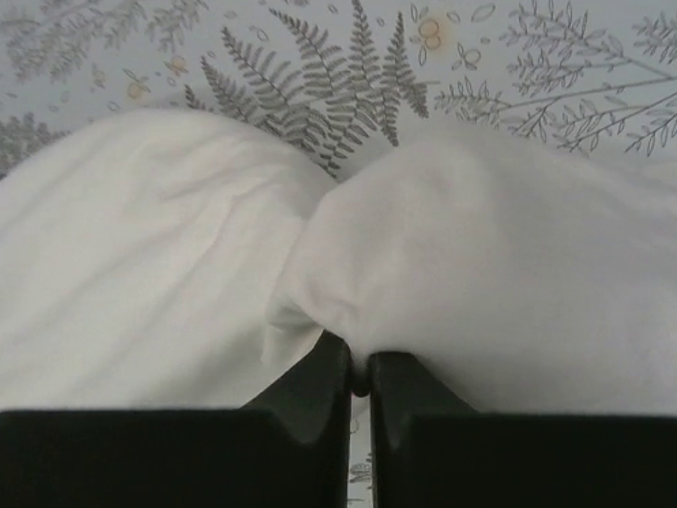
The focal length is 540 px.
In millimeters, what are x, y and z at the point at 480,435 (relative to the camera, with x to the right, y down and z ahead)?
(9, 11, 33)

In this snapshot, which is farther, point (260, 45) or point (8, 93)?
point (8, 93)

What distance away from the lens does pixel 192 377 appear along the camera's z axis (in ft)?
0.677

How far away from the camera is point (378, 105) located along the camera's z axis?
0.251 metres

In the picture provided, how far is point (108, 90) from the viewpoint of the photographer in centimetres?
31.5

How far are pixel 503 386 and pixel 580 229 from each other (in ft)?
0.203

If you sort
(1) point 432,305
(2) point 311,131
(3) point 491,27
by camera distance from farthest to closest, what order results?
(2) point 311,131 > (3) point 491,27 > (1) point 432,305

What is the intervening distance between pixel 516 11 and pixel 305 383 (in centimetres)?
19.8

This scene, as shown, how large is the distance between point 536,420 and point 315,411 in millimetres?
49

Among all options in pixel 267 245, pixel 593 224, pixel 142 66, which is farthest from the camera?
pixel 142 66

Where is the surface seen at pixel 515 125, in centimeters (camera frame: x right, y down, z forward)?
(7.7, -5.5, 22.7)

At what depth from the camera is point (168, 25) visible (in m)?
0.294

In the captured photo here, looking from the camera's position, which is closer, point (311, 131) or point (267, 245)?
point (267, 245)

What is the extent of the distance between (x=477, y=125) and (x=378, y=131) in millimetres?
47

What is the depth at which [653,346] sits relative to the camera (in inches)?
5.77

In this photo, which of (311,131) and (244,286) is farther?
(311,131)

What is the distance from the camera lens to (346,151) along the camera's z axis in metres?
0.260

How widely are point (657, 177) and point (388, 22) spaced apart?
0.442ft

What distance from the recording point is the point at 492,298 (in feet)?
0.439

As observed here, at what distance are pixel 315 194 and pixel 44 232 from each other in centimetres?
13.1

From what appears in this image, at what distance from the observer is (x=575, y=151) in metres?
0.218

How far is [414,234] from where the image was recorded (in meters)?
0.139

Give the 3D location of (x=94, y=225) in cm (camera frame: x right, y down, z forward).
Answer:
(-10.6, -1.3, 23.9)
